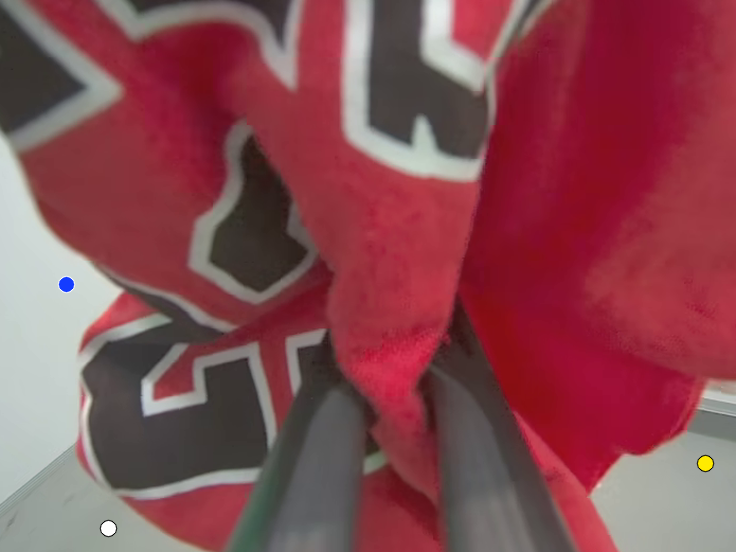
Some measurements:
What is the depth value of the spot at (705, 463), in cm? About 64.0 centimetres.
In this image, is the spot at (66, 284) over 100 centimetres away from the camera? No.
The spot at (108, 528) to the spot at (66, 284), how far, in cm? About 31.6 centimetres.
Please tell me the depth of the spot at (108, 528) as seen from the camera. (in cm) About 68.6 centimetres.
